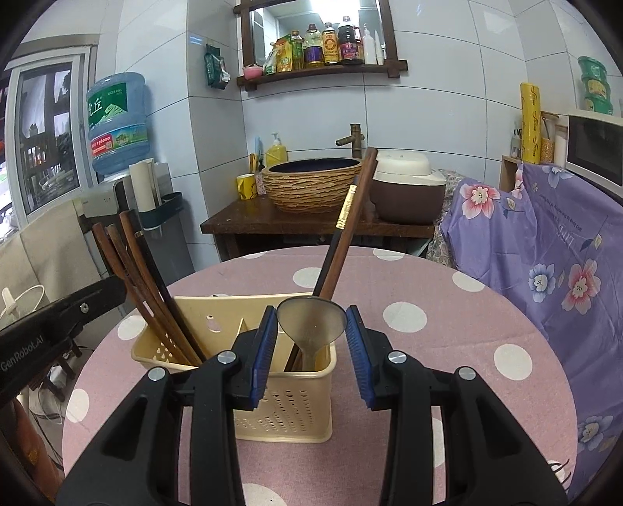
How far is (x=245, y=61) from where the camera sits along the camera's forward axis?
0.868 metres

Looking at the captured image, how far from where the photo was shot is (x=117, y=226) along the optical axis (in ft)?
2.075

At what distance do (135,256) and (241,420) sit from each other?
0.167 metres

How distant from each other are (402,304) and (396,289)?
1.68 inches

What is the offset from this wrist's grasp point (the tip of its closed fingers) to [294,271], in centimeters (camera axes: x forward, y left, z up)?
(36.3, 3.6, -0.5)

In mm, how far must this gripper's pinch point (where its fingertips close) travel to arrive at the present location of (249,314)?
77

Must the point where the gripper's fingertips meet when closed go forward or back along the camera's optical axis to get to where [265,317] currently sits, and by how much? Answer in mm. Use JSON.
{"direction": "back", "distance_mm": 18}

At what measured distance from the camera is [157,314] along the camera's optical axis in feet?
0.530

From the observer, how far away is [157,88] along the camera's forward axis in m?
0.639

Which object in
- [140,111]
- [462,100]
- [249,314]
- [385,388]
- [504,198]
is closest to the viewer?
[385,388]

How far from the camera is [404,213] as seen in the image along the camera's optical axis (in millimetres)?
631

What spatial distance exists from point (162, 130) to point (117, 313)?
2.855ft

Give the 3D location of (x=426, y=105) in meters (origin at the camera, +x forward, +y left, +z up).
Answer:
(0.837, -0.513, 0.654)

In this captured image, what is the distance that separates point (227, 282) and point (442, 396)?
18.43 inches

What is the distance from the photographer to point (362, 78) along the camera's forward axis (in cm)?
84.4

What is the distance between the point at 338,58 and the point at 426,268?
894mm

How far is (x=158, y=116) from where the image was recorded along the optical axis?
27.65 inches

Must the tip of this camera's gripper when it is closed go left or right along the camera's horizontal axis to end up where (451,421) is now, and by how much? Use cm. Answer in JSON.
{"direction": "right", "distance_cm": 4.5}

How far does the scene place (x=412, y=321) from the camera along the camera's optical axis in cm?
33.7

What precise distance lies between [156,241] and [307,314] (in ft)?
2.945

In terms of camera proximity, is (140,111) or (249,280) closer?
(249,280)

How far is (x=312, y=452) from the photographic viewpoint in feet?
0.601

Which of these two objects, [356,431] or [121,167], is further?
[121,167]

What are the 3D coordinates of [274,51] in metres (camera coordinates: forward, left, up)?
(0.779, 0.165, 0.886)

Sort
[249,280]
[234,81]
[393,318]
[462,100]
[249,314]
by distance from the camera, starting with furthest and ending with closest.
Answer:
1. [234,81]
2. [462,100]
3. [249,280]
4. [393,318]
5. [249,314]

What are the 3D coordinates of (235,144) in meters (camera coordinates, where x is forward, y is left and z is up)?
(1.007, 0.357, 0.501)

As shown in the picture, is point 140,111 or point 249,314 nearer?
point 249,314
